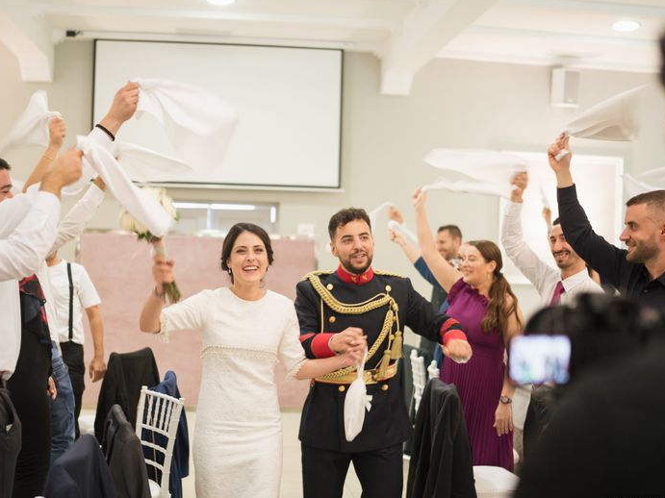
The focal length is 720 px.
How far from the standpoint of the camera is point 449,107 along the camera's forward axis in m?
8.67

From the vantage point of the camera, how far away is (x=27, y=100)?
7.88 m

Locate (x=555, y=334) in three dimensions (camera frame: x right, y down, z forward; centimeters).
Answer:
(20, 8, 66)

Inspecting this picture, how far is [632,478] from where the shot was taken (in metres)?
0.56

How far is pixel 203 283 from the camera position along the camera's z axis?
7043mm

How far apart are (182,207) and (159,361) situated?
204 centimetres

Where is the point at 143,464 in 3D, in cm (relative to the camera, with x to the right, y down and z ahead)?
(-59, 67, 219)

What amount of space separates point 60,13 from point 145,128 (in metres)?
1.44

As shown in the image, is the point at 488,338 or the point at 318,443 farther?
the point at 488,338

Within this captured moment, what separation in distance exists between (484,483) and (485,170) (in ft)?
5.24

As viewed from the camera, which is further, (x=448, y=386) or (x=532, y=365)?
(x=448, y=386)

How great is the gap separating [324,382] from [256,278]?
55cm

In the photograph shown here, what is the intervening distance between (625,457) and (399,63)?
7.61 metres

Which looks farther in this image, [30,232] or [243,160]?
[243,160]

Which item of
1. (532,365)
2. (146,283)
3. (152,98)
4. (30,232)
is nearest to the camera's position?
(532,365)

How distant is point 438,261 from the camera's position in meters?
4.49

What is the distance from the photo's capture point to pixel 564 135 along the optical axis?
10.5 ft

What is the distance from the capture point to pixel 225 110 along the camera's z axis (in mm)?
2738

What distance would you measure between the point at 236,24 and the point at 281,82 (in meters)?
0.86

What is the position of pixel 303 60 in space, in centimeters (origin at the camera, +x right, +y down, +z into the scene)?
(-33, -214, 813)

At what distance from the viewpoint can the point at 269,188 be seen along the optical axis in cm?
820

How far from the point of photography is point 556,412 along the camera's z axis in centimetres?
58

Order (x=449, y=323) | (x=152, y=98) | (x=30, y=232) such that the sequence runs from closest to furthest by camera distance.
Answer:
(x=30, y=232) → (x=152, y=98) → (x=449, y=323)
